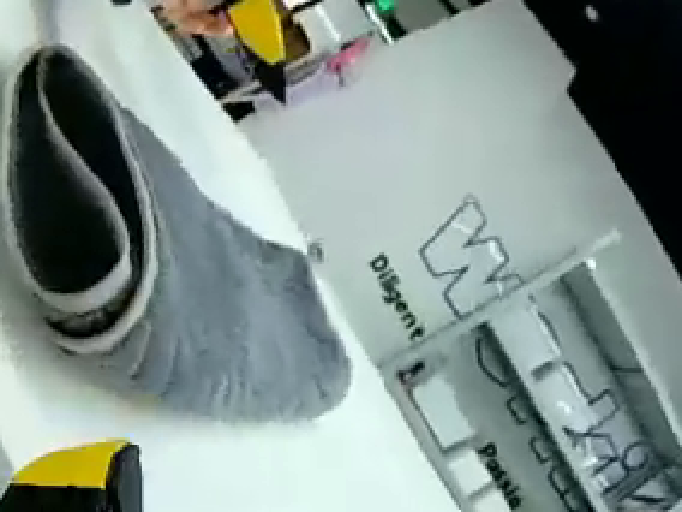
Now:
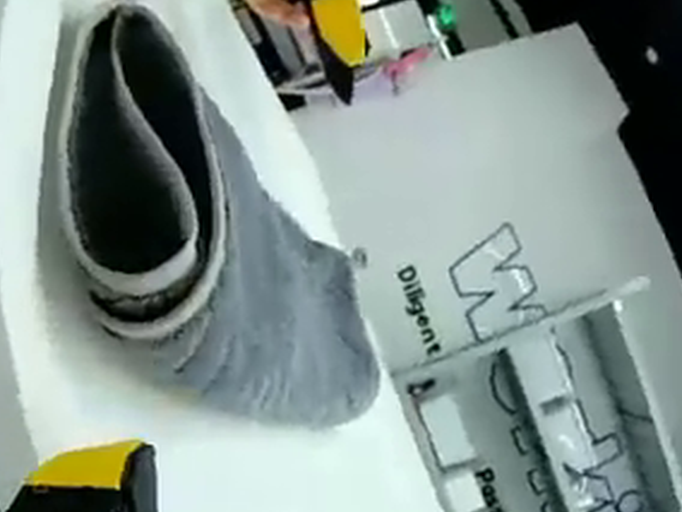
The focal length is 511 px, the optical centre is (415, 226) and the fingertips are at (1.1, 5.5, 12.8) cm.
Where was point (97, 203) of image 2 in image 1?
[41, 235]
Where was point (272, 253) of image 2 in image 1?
[221, 259]
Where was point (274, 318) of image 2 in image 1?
[227, 323]
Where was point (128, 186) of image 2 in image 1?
[67, 215]
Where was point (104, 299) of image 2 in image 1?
[56, 321]
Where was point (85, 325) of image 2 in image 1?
[44, 348]
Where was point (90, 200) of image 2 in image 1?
[34, 234]
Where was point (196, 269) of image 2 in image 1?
[132, 280]
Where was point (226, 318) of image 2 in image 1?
[168, 322]
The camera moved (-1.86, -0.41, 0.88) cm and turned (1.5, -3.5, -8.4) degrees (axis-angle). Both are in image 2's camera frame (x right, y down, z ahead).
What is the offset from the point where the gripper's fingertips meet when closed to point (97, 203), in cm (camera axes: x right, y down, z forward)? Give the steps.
Same point in image 1: (41, 235)
Lens distortion: too large to triangulate
Depth ≈ 15.2 cm
Right of the camera ≈ -11.0 cm
Down from the camera ≈ -0.8 cm
Offset = (right, down, depth) - fingertips = (-11.0, -0.8, 15.2) - (1.1, 5.5, 12.8) = (-12.1, -6.3, 2.4) cm
Would closing now pinch that exact spot? no
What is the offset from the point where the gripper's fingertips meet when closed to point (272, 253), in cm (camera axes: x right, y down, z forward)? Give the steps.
Same point in image 1: (221, 259)
Lens distortion: too large to triangulate
Depth ≈ 29.8 cm
Right of the camera ≈ -8.6 cm
Down from the camera ≈ 1.6 cm
Offset = (right, down, depth) - fingertips = (-8.6, 1.6, 29.8) - (1.1, 5.5, 12.8) = (-9.7, -3.9, 17.0) cm
Would closing now pinch that exact spot? no
